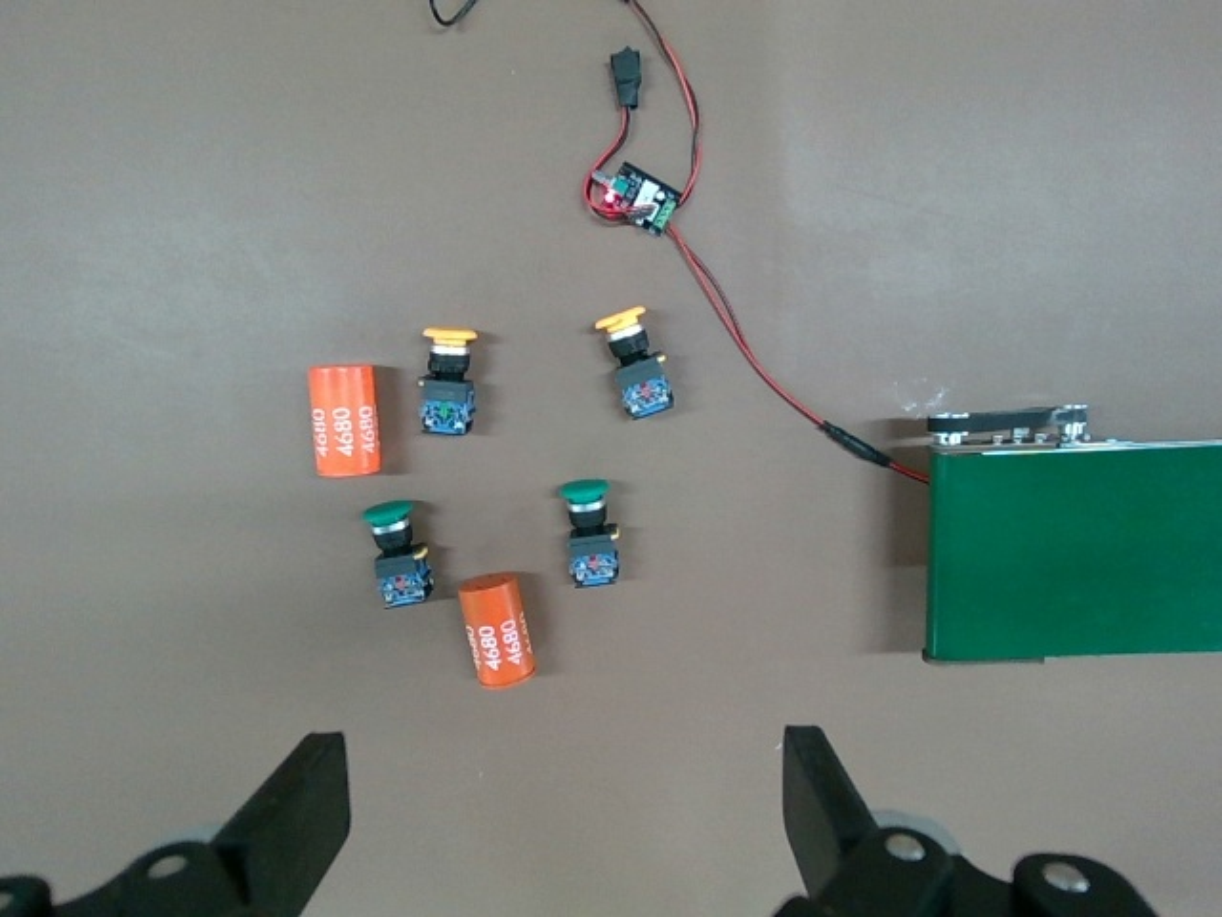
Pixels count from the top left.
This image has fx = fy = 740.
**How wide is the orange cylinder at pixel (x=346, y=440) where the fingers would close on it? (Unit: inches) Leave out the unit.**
1.8

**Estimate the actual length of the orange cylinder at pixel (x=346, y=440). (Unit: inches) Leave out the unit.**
3.1

